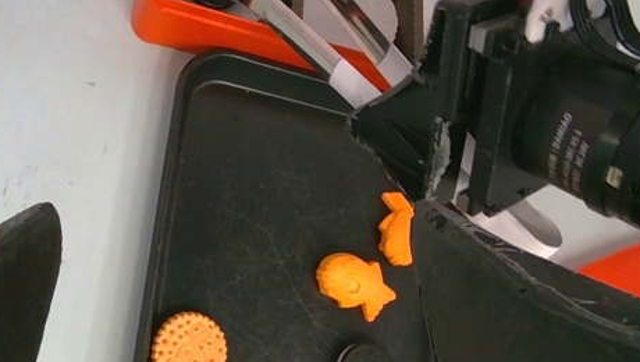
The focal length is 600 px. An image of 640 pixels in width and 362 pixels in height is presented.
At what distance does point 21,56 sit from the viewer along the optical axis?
363 mm

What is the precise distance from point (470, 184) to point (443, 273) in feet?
0.46

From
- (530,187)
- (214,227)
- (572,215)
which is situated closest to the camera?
(530,187)

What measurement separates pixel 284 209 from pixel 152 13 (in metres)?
0.16

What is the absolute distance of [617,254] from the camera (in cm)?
58.0

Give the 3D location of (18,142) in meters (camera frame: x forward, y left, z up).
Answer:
(0.351, 0.188, 0.023)

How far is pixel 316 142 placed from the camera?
45.5 centimetres

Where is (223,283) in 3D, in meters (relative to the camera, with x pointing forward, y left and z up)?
(0.396, 0.065, -0.068)

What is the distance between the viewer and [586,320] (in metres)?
0.08

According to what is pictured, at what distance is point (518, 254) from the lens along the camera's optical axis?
0.370 ft

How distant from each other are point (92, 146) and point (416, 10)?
0.27 metres

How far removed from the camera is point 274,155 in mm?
435

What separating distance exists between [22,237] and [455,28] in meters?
0.17

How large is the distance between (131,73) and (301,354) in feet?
0.73

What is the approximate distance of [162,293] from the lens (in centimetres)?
37.5

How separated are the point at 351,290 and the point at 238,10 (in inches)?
8.50

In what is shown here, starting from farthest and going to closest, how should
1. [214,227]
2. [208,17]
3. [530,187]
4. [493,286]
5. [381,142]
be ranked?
[214,227] > [208,17] > [381,142] > [530,187] > [493,286]

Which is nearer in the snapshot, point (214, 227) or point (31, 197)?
point (31, 197)

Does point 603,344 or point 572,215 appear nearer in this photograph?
point 603,344

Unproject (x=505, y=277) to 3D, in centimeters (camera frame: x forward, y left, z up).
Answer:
(10.2, -2.9, -1.5)

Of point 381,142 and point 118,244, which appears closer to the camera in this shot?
point 381,142

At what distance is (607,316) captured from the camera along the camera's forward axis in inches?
3.28

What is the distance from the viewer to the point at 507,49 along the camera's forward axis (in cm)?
22.4
